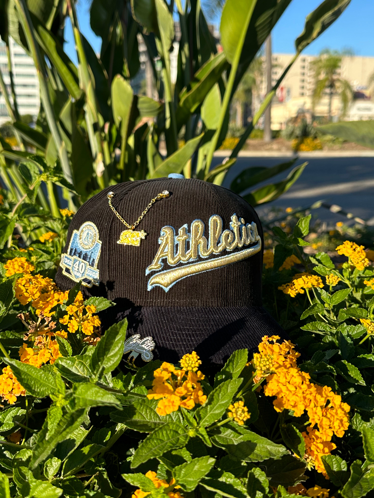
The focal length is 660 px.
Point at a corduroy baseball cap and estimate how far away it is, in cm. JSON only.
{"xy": [173, 267], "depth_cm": 55.7}
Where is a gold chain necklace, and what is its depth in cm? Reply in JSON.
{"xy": [130, 232], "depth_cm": 56.5}
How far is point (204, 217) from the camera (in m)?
0.572
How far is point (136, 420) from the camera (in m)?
0.447
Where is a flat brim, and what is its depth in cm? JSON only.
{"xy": [202, 330], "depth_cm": 53.2}
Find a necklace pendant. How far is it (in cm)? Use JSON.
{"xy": [131, 237], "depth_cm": 56.3}
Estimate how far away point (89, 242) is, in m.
0.588
